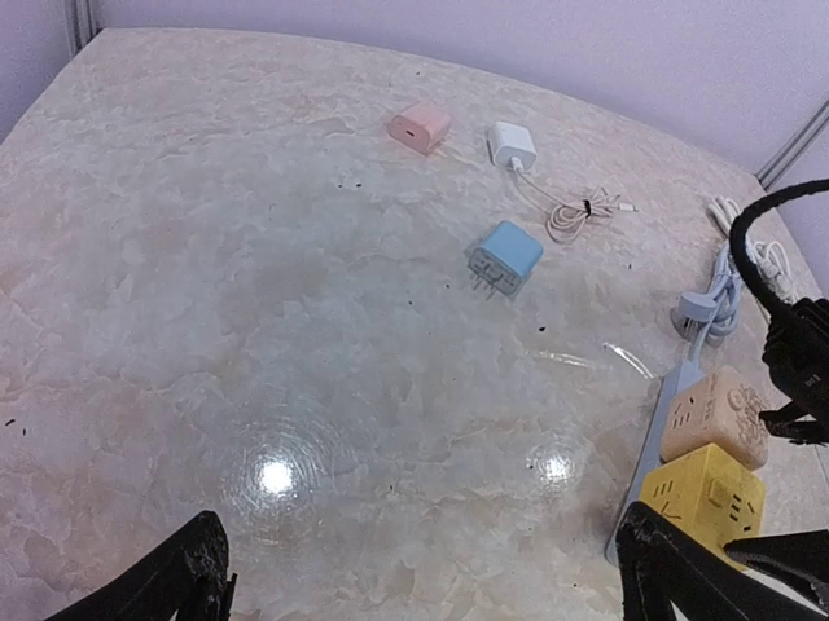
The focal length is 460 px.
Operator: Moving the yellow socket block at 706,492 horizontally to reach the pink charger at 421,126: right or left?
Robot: left
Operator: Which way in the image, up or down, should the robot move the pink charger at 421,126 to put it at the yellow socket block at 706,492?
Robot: down
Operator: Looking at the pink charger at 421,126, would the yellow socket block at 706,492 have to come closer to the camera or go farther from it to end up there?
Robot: farther
